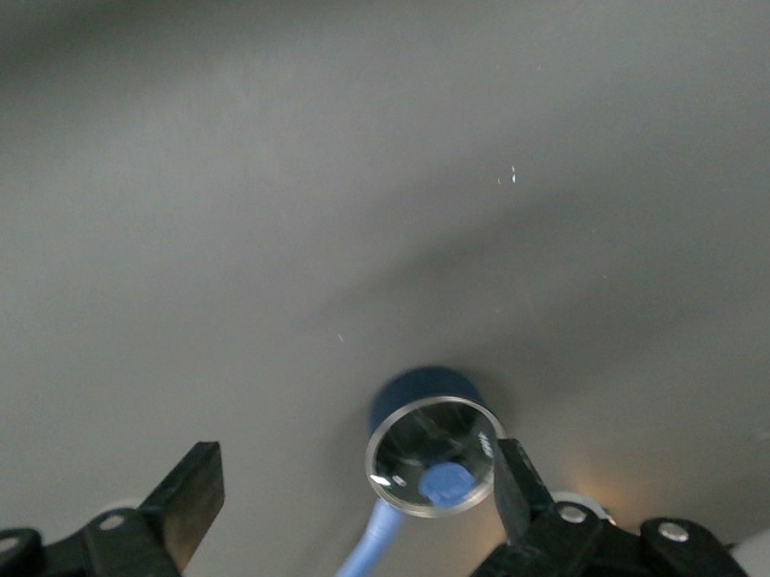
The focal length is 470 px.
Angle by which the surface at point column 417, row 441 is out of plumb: 85°
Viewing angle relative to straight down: 19°
